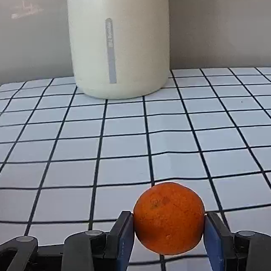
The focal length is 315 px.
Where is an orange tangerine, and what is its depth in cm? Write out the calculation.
Pixel: (169, 218)
Edge pixels: (169, 182), (169, 255)
Apparent size = 255 - 182 = 73 px
True size ~ 3.5 cm
Depth = focal length * true size / apparent size = 315 * 3.5 / 73 = 15.1 cm
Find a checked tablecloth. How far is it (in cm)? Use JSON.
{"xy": [254, 115], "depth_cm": 35.0}
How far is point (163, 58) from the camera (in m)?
0.397
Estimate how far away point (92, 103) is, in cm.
37.8
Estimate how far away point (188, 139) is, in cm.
30.5
